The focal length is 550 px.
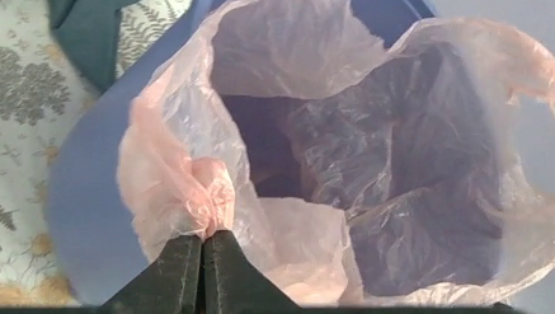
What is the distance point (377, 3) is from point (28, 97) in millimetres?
295

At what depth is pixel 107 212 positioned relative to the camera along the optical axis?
33.7cm

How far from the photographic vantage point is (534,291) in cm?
86.0

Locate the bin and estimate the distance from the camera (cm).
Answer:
(93, 184), 34.8 cm

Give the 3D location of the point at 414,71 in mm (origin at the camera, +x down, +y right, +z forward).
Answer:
(-50, 79, 330)

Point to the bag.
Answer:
(385, 159)

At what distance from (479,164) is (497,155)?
0.011m

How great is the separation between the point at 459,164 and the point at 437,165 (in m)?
0.012

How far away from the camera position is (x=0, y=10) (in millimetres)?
450

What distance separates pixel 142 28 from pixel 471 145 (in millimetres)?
356

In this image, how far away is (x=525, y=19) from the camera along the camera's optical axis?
80.1 cm

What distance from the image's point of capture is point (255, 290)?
3.62 inches

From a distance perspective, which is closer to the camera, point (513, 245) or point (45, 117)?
point (513, 245)

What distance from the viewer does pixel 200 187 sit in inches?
5.17

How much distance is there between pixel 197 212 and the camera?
0.129 m

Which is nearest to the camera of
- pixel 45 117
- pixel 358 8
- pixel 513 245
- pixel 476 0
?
pixel 513 245

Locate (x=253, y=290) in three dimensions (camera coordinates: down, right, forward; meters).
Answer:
(0.022, -0.004, 0.092)

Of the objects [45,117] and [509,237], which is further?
[45,117]

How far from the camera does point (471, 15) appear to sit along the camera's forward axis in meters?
0.849
